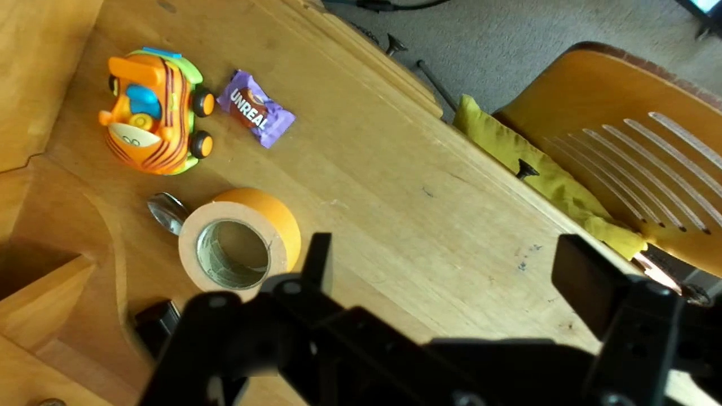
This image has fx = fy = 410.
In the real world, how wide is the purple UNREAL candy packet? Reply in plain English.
That'd be about 3.7 cm.
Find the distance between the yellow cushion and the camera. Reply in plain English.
Looks like 66.5 cm.
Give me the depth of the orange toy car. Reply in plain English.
It's 38.4 cm away.
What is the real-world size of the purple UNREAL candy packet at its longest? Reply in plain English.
About 7.1 cm, I think.
